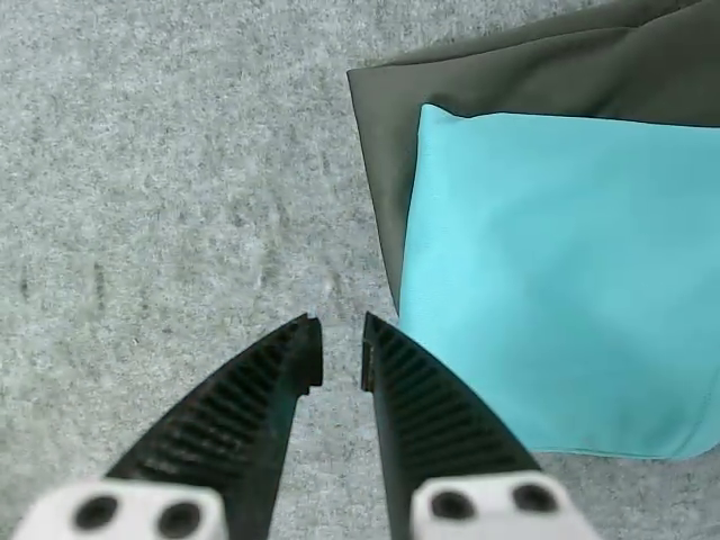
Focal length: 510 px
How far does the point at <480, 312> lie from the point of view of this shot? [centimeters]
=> 21.4 cm.
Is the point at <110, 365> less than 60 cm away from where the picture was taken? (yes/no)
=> Yes.
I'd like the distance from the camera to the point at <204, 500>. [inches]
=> 2.9 in.
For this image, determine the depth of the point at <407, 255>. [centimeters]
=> 22.4 cm.
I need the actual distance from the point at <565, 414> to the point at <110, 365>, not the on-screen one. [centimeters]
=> 23.0 cm.
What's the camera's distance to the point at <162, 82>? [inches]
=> 9.9 in.
